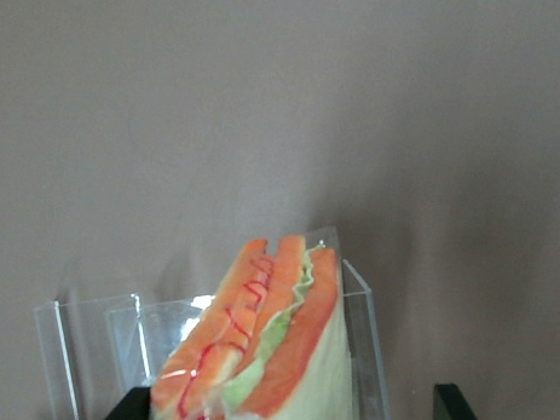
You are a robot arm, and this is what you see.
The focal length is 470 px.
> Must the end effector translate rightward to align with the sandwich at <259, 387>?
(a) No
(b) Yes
(a) No
